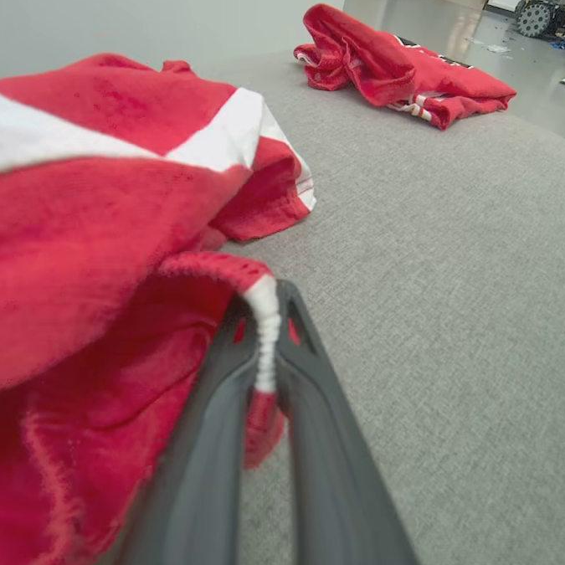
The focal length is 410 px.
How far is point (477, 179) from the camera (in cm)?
29.2
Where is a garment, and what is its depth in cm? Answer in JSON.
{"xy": [411, 80], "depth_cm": 33.5}
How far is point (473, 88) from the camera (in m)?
0.40
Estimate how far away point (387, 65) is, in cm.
35.0
